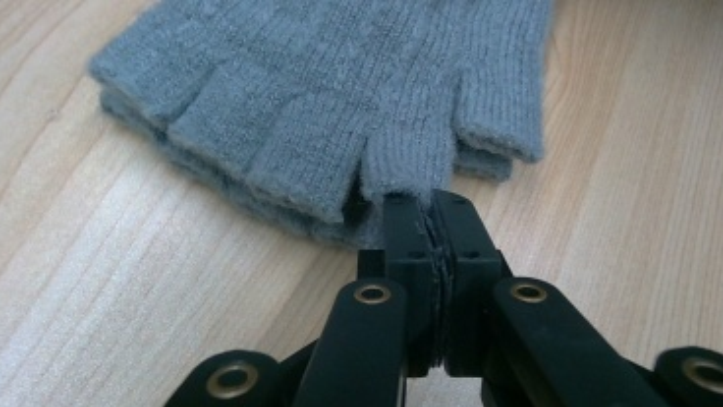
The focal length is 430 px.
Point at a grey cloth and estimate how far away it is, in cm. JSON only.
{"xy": [297, 97], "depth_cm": 11.1}
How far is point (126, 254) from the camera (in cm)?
11.0
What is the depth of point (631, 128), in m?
0.160
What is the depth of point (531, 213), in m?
0.139
